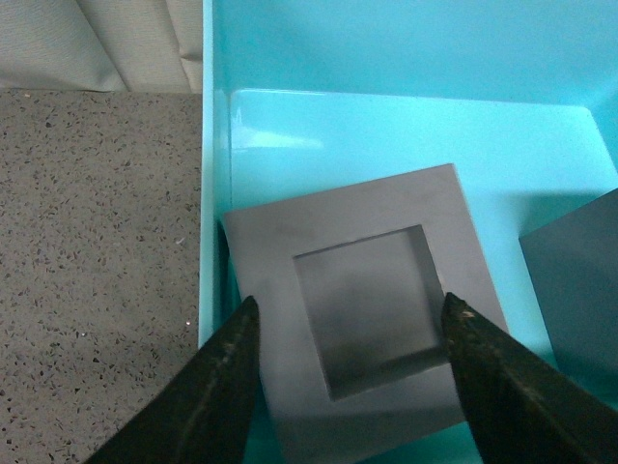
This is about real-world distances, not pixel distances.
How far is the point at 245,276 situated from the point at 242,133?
15.0 cm

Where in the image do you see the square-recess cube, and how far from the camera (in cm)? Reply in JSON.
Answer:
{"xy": [387, 208], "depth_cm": 15.7}

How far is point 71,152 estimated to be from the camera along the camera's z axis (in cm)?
23.3

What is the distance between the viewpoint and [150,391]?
0.631 ft

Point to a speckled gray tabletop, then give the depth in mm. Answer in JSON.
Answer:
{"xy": [97, 261], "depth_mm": 212}

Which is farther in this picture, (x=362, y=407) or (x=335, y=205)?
(x=335, y=205)

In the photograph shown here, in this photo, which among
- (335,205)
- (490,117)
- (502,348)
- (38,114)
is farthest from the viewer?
(490,117)

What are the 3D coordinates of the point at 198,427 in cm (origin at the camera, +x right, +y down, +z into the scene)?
(-1.8, 3.0, 6.1)

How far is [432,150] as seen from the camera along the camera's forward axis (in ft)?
0.911

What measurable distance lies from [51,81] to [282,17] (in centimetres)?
14.7

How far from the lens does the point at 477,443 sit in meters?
0.085

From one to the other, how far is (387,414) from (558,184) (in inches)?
9.88

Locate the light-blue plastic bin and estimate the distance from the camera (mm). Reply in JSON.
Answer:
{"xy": [387, 58], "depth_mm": 253}

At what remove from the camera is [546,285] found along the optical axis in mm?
239

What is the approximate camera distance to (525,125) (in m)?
0.303

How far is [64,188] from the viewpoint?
0.224m

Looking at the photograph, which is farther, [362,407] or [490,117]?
[490,117]

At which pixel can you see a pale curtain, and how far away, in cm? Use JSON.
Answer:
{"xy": [97, 43], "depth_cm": 22.8}

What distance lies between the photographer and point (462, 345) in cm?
8.8

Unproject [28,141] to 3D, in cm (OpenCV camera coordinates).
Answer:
(-16.9, -5.8, 23.1)

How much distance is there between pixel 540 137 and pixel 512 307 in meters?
0.147
